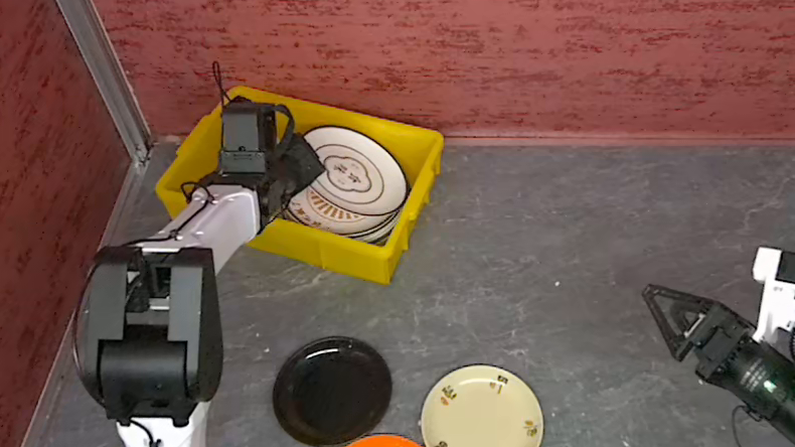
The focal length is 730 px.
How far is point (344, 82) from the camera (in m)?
1.189
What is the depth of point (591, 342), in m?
1.006
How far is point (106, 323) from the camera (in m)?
0.582
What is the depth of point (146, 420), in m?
0.589
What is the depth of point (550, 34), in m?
1.115
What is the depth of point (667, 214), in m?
1.160
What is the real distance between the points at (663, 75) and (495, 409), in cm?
60.6
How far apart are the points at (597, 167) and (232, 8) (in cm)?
62.7
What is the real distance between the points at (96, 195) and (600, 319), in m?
0.802
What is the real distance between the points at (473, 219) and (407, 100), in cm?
24.0
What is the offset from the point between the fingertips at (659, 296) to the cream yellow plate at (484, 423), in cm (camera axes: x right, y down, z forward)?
-17.4, 17.9, 16.4
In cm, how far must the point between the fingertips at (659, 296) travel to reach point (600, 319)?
28.1
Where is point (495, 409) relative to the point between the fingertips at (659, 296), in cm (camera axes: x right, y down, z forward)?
-16.0, 16.3, 17.2
